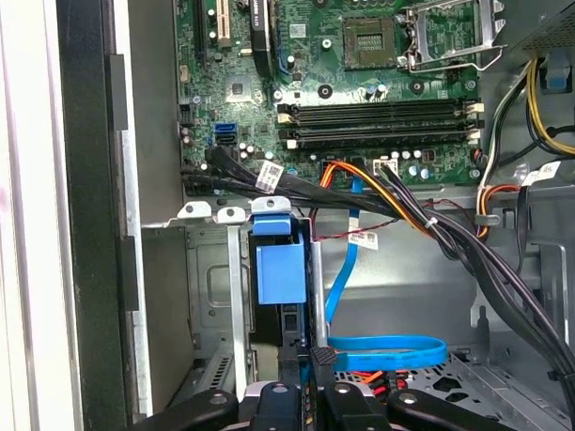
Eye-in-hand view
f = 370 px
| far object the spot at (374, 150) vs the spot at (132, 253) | spot at (374, 150) |
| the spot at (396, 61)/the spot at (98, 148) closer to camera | spot at (98, 148) |
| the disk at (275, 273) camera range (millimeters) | 167 |
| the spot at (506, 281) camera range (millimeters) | 230 |
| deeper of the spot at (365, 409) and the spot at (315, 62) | spot at (315, 62) |
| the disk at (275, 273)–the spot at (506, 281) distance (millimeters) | 155 |
